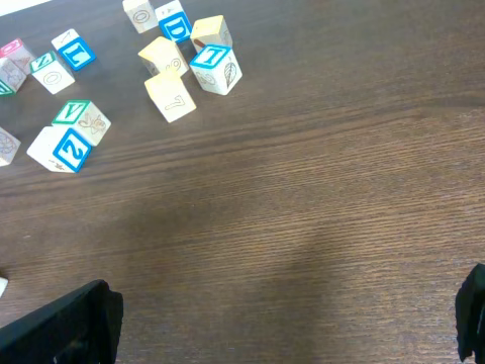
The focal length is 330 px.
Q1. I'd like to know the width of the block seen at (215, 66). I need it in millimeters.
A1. 40

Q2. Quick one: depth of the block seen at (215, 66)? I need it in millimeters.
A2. 282

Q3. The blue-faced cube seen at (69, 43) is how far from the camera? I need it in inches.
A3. 14.9

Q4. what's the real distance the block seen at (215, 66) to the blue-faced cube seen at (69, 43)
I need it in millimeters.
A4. 220

